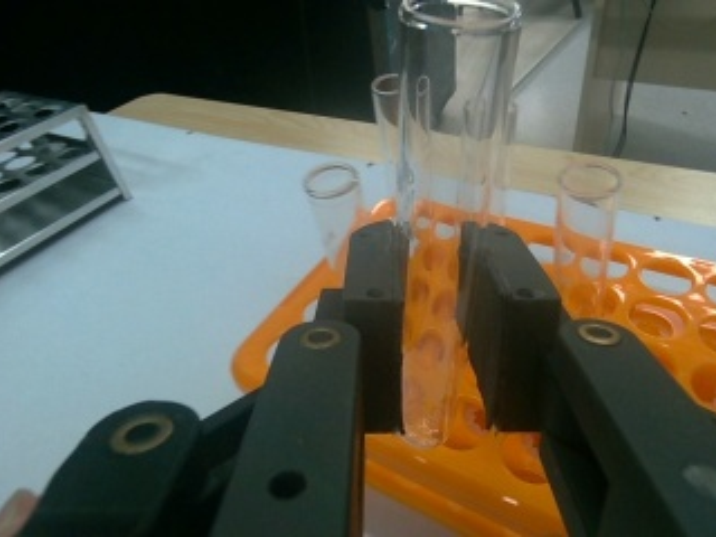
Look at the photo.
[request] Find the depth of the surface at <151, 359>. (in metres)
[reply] 0.255
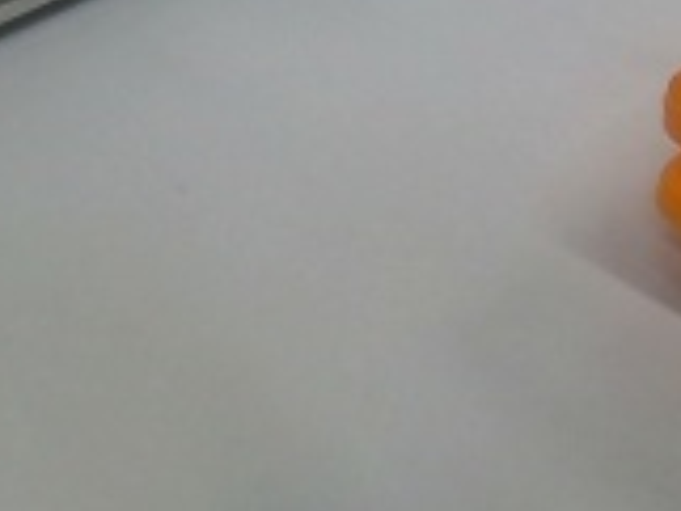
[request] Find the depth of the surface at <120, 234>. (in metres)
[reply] 0.258
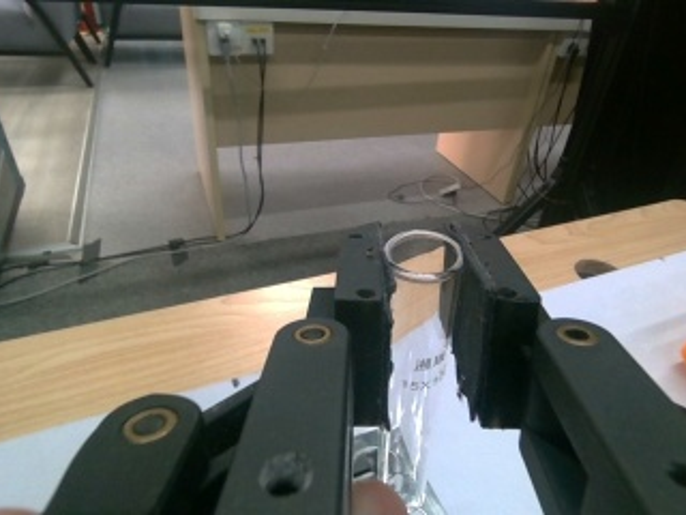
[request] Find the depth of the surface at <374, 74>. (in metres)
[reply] 1.440
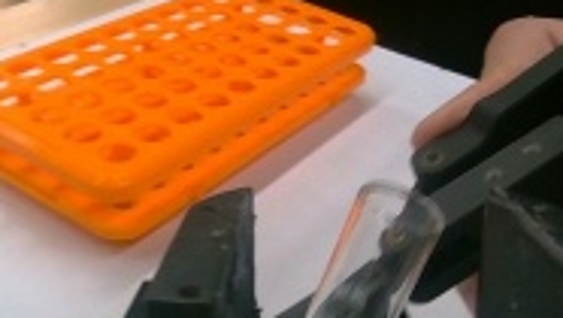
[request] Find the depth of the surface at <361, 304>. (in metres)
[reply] 0.112
